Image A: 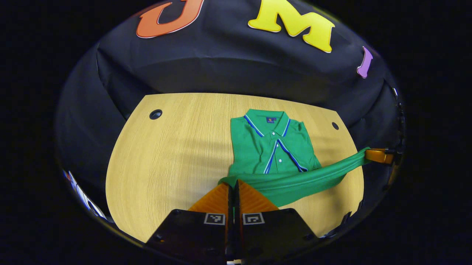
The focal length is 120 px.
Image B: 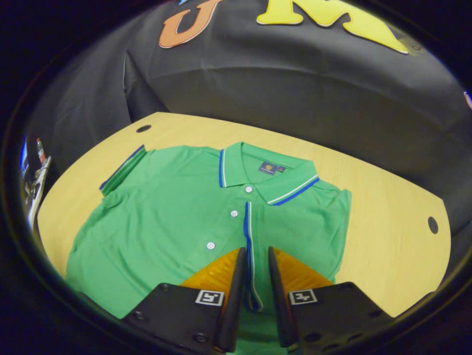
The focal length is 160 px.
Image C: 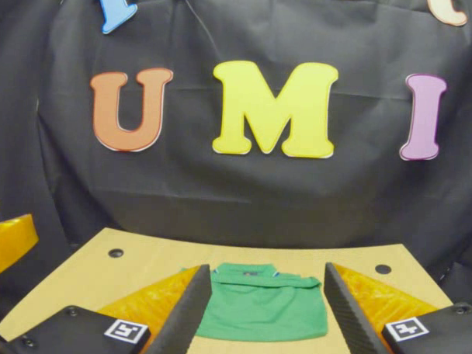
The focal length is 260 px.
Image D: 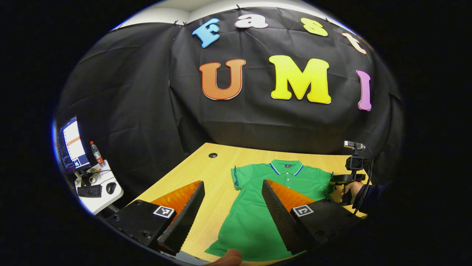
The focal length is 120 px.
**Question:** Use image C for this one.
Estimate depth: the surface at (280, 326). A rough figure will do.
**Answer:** Approx. 46 cm

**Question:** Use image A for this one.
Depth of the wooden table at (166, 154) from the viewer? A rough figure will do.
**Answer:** Approx. 28 cm

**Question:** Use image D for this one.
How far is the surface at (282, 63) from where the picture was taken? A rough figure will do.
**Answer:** Approx. 48 cm

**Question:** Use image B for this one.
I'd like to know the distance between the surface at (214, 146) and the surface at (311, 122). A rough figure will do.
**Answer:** Approx. 23 cm

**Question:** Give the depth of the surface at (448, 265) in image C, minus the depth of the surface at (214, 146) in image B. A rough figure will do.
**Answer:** 40 cm

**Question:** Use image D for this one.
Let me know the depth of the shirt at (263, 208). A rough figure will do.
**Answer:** Approx. 31 cm

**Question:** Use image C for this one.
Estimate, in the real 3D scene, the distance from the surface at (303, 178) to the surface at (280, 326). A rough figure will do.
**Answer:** Approx. 47 cm

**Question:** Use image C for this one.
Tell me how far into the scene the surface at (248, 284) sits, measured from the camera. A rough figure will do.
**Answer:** Approx. 62 cm

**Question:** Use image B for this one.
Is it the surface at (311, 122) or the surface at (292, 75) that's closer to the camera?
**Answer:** The surface at (292, 75)

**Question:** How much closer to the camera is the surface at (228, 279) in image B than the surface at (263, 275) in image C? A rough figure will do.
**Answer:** 58 cm

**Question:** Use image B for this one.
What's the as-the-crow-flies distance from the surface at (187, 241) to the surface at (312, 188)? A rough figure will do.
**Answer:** Approx. 20 cm

